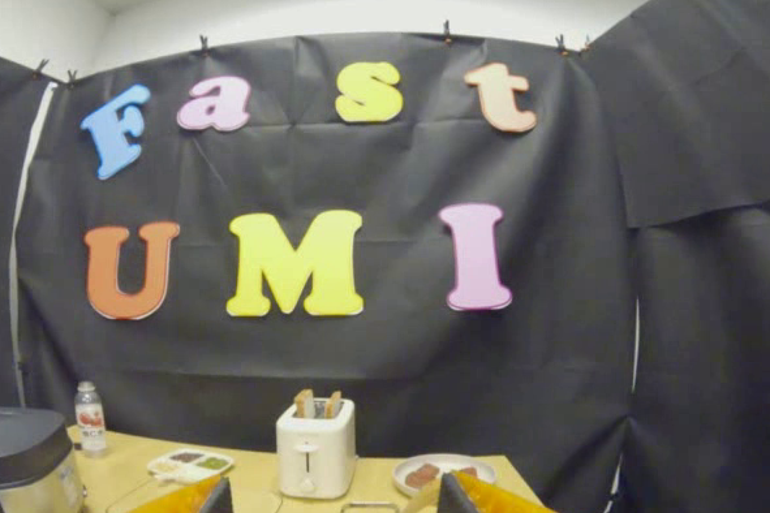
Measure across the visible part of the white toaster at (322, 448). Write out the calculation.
Physical span ≈ 14.0 cm
Edge pixels: (276, 448), (355, 448)
Span in the image = 355 − 276 = 79 px
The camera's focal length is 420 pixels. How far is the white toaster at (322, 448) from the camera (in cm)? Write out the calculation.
Depth = focal length × physical span / span in the image = 420 × 14.0 / 79 = 74.4 cm
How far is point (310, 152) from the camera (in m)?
1.082
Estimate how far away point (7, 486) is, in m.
0.369
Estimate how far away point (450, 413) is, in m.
0.992
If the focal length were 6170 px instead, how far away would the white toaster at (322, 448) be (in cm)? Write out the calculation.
Depth = focal length × physical span / span in the image = 6170 × 14.0 / 79 = 1093.4 cm
